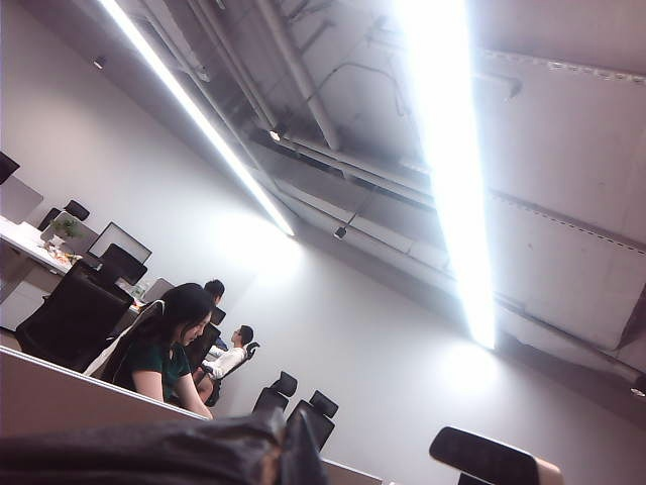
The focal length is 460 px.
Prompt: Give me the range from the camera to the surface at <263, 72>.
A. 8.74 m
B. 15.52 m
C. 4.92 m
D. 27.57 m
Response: C

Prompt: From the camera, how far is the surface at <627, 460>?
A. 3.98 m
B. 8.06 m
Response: A

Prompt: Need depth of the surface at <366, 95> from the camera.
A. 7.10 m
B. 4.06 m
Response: B

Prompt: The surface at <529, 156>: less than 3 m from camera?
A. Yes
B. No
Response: A

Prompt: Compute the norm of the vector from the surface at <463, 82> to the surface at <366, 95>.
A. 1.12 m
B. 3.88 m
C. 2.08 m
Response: C

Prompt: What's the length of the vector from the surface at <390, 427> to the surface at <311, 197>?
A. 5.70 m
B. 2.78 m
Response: B

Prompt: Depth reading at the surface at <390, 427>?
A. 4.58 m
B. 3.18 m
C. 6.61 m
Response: A

